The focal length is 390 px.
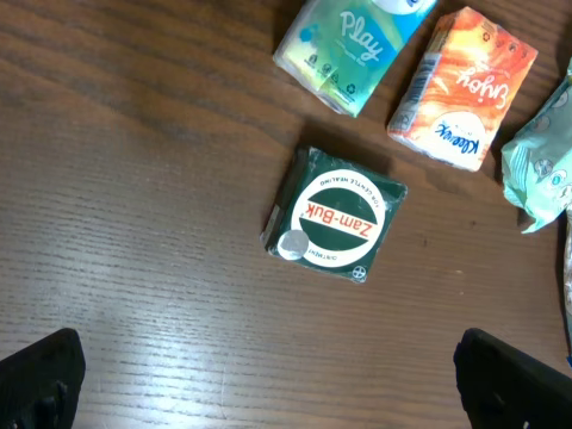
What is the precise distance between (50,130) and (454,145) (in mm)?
211

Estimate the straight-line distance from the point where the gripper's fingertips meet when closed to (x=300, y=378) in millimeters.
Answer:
185

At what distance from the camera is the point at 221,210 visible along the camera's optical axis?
0.219 meters

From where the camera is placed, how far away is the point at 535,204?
0.242m

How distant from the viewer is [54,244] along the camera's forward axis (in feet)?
0.647

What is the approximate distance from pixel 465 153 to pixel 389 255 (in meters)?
0.079

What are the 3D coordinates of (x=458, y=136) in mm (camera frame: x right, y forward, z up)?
(93, 214, 42)

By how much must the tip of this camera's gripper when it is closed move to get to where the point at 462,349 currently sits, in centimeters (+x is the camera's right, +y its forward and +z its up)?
(4.9, 0.1, 0.1)

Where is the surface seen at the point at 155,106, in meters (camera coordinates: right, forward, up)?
(-0.067, 0.195, 0.055)

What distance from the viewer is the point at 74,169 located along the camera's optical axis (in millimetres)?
191

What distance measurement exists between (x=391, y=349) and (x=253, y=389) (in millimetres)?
101

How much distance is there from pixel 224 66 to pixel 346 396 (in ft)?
0.763

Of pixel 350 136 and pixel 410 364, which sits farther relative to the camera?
pixel 410 364

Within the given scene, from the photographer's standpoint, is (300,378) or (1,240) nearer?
(1,240)

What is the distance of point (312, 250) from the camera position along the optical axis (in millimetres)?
210

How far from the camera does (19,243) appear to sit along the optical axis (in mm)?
192

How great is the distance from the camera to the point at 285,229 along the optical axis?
202 mm

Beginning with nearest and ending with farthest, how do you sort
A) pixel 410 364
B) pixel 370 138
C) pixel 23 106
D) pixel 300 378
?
pixel 23 106
pixel 370 138
pixel 300 378
pixel 410 364

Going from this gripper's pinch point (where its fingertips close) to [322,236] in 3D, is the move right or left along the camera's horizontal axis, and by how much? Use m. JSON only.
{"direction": "right", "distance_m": 0.025}

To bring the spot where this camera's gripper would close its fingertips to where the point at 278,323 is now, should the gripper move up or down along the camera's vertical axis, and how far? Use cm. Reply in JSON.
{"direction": "down", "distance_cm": 3.6}

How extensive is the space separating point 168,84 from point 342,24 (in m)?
0.090

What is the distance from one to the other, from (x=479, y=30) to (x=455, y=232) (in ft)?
0.411

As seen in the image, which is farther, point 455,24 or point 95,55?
point 455,24

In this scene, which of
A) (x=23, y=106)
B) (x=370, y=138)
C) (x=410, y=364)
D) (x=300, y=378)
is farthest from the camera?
(x=410, y=364)

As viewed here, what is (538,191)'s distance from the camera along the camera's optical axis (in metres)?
0.234

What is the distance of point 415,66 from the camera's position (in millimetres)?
230

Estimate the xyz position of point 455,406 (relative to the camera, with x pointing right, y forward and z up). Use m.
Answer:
(0.133, 0.309, -0.152)
